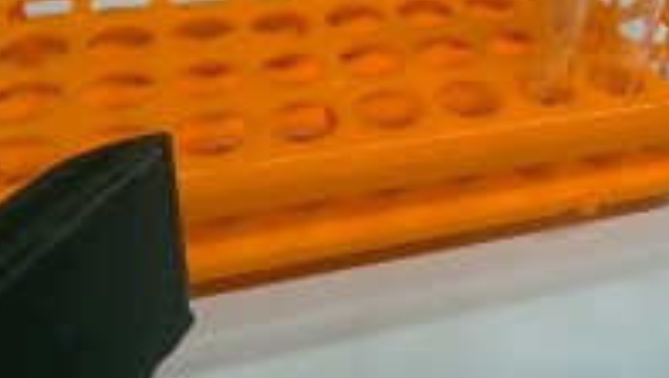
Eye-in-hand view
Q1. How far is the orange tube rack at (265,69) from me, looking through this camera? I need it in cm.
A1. about 21.4 centimetres

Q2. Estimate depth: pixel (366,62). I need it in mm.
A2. about 217 millimetres

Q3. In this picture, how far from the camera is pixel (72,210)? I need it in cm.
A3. about 7.5 centimetres

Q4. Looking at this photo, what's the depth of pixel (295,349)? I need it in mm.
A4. about 203 millimetres

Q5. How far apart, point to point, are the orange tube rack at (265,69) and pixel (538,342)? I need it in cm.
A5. about 10.9 centimetres

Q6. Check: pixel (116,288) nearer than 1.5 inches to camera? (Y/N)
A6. N

